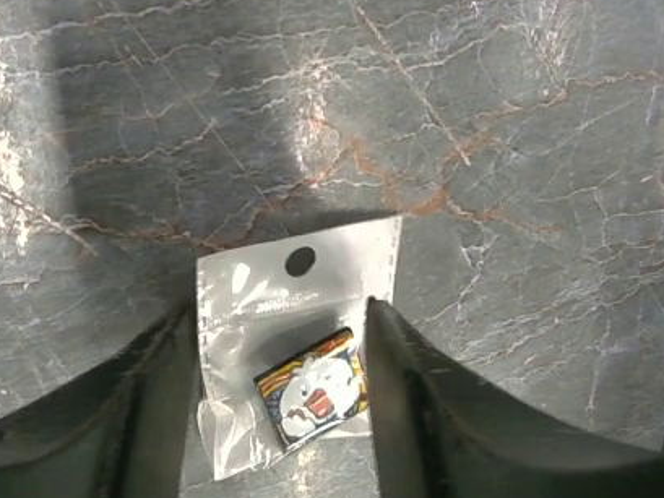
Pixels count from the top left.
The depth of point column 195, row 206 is 13.9 cm.
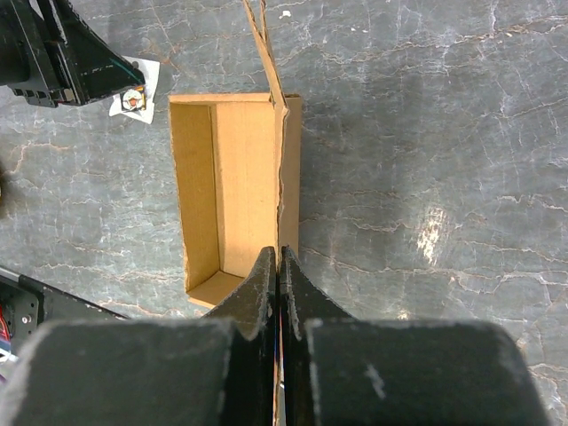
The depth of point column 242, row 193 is 31.1 cm.
